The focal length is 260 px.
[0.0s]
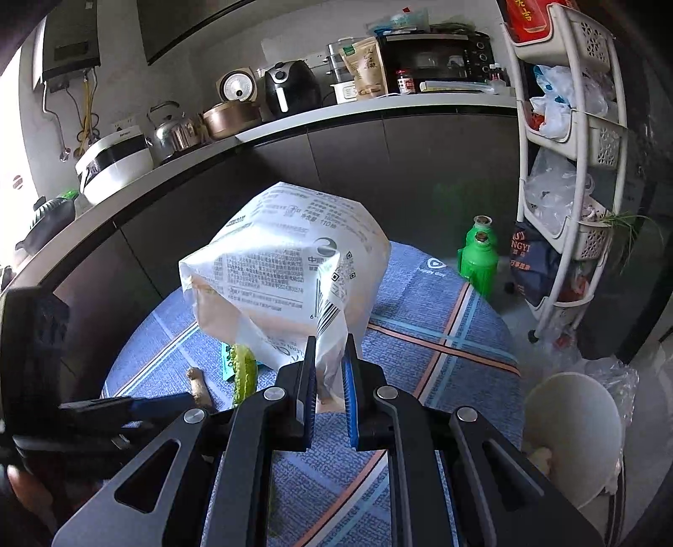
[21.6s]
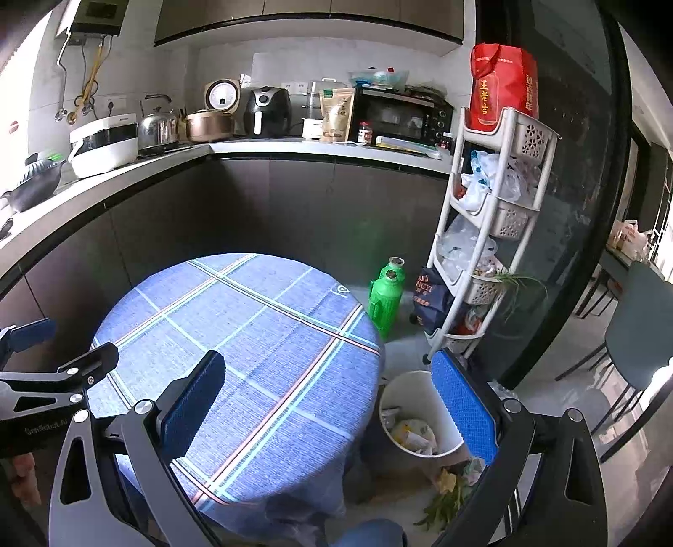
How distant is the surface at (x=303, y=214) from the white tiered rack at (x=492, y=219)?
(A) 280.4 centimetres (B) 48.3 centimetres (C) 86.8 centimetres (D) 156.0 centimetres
(C)
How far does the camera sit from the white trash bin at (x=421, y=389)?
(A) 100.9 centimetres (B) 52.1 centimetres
(B)
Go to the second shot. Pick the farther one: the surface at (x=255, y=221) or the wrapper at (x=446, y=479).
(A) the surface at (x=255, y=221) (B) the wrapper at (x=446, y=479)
(A)
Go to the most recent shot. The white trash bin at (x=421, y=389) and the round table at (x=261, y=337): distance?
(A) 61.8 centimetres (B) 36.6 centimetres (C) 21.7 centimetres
(B)
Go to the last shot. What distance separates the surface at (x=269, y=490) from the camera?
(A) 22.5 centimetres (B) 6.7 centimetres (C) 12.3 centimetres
(A)
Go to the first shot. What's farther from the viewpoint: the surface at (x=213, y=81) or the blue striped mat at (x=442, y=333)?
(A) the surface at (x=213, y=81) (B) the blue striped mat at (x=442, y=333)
(A)
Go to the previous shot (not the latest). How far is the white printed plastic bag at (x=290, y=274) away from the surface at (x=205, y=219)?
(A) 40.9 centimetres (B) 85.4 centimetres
(B)
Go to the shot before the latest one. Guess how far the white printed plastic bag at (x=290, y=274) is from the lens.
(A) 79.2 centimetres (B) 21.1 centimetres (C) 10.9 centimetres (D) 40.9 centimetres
(C)
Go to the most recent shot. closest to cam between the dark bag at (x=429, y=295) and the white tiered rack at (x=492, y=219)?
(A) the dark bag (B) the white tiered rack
(B)
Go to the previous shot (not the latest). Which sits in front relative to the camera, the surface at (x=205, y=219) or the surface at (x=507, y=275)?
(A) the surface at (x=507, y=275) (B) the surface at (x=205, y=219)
(B)
